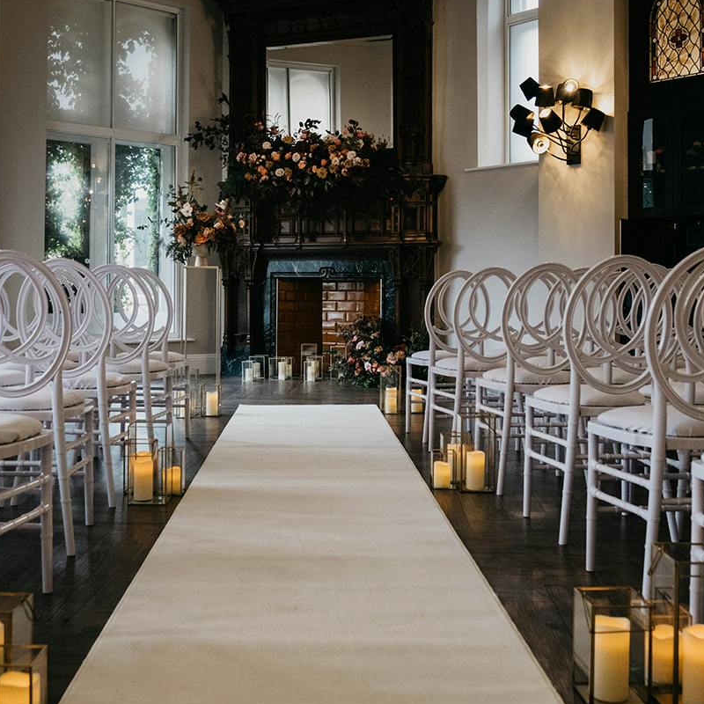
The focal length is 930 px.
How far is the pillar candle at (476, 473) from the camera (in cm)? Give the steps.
Edge pixels: (475, 449), (474, 491)
True size ≈ 18.1 cm
Size in the image = √((475 - 474)² + (491 - 449)²) = 42 px
Depth = focal length · true size / size in the image = 930 · 18.1 / 42 = 400.8 cm
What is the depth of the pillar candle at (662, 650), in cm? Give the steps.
Edge pixels: (663, 624), (662, 685)
True size ≈ 12.6 cm
Size in the image = √((663 - 662)² + (685 - 624)²) = 61 px
Depth = focal length · true size / size in the image = 930 · 12.6 / 61 = 192.1 cm
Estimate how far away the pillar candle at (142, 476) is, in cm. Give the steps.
Edge pixels: (142, 450), (142, 502)
True size ≈ 20.8 cm
Size in the image = 502 - 450 = 52 px
Depth = focal length · true size / size in the image = 930 · 20.8 / 52 = 372.0 cm
